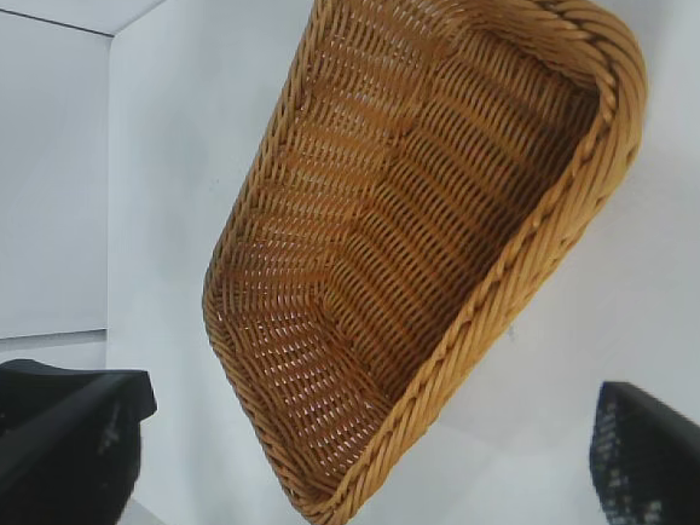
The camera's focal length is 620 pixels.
Behind the spot at (313, 92), at a greater camera distance, sits the spot at (246, 293), by 6.1 cm.
The z-distance from the camera to the spot at (127, 309) is 74.2 cm.
The spot at (36, 273) and the spot at (504, 378) differ in depth, and the closer of them is the spot at (504, 378).
The spot at (288, 520) appears at a camera distance of 48.8 cm.
The photo places the spot at (187, 85) at a depth of 62.8 cm.
Measured point to point, the spot at (246, 293) and the spot at (504, 378) are 17.5 cm apart.
